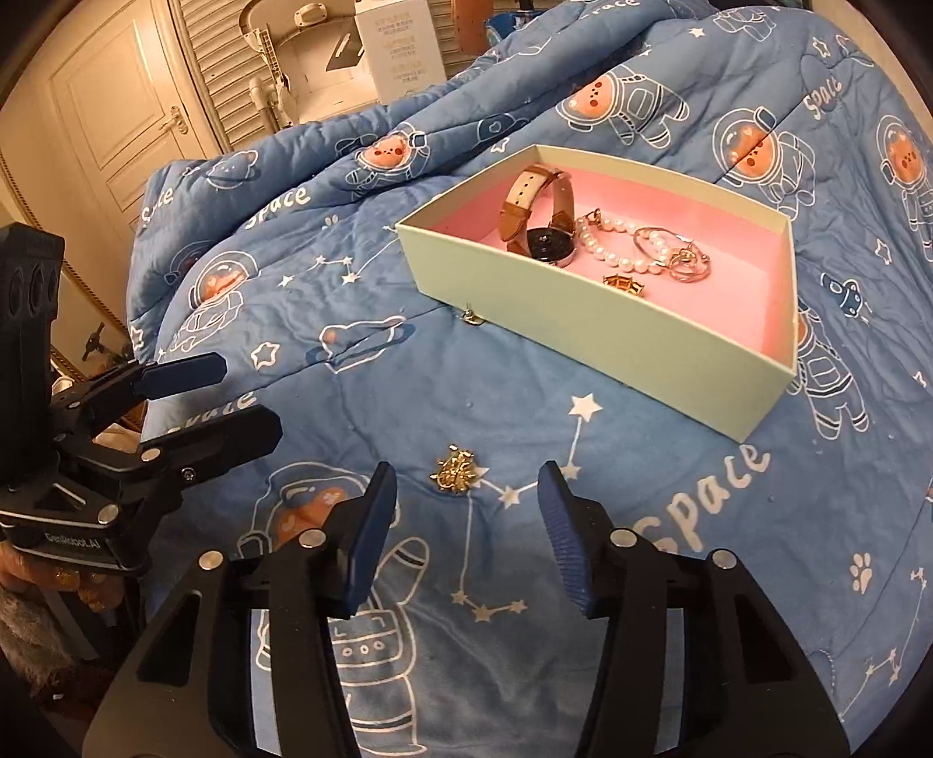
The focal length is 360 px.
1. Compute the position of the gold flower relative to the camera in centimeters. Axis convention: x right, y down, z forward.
[-0.4, 3.9, 13.9]
